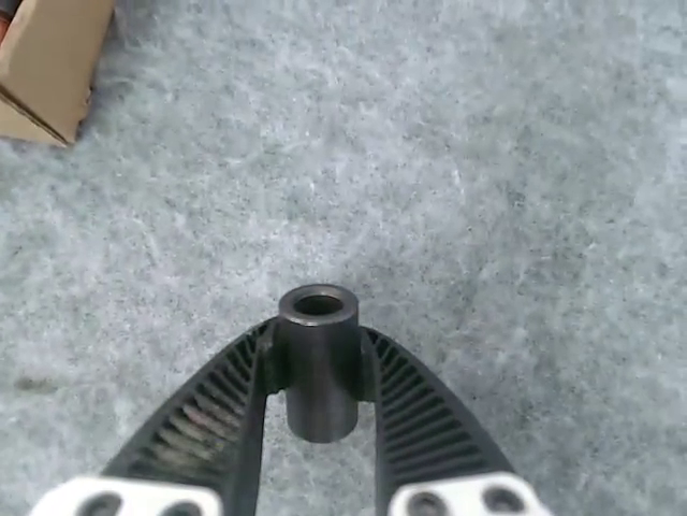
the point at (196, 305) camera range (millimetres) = 154
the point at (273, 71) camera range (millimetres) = 171
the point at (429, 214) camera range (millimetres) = 164
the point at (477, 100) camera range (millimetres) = 173
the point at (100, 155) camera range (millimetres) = 162
